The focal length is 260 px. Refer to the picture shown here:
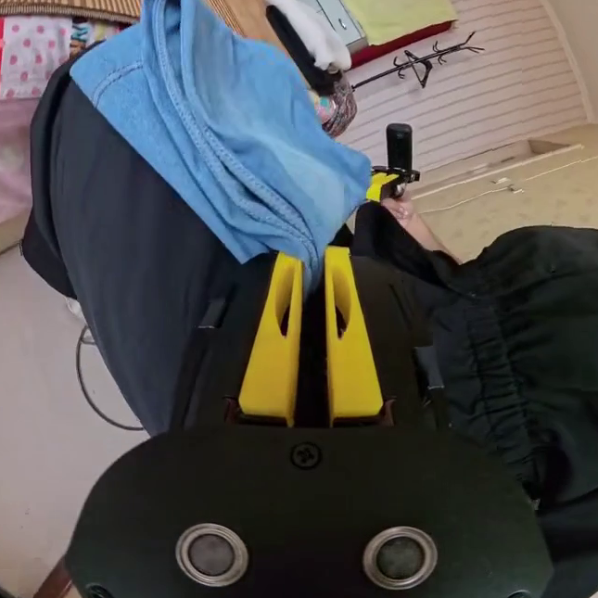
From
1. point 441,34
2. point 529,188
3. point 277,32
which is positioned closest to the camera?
point 277,32

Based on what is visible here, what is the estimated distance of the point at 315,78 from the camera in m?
0.648

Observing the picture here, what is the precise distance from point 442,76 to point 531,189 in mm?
1791

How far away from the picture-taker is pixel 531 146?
64.61 inches

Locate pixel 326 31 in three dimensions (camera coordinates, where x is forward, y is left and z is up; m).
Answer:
(0.556, -0.073, 0.868)

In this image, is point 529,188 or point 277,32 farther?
point 529,188

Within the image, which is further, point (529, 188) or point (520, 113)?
point (520, 113)

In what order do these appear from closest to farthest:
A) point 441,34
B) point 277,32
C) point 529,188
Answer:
point 277,32, point 529,188, point 441,34

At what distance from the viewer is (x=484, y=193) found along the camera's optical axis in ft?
3.861

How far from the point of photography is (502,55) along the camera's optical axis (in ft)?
4.165

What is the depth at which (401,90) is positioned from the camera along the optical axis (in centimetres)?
189.6

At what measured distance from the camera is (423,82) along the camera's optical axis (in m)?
1.606

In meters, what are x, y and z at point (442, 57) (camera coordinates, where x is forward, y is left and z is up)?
(1.498, -1.351, 2.242)

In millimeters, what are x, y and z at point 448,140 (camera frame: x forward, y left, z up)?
(2078, -1556, 1603)

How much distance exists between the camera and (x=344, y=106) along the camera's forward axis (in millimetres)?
895

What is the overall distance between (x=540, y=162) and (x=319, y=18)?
1.632m

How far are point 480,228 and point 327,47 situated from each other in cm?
96.0

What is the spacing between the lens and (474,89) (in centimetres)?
163.2

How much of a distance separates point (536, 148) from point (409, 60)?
1555 millimetres

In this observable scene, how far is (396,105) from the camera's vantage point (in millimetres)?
2018

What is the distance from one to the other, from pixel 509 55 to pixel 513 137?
915 millimetres

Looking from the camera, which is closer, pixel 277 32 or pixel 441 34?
pixel 277 32

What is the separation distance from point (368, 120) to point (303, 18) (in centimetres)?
210.0
